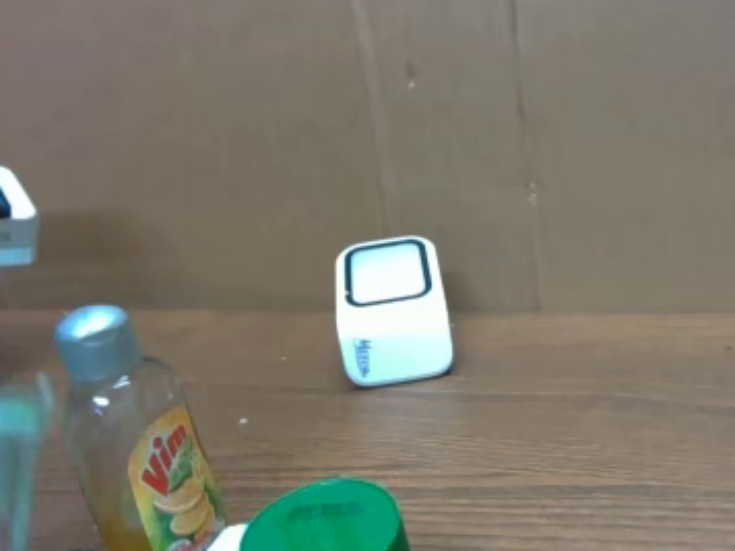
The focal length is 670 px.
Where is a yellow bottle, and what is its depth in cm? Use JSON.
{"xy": [133, 440], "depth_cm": 30.4}
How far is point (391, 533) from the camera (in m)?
0.262
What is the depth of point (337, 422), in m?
0.513
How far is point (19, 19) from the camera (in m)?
0.702
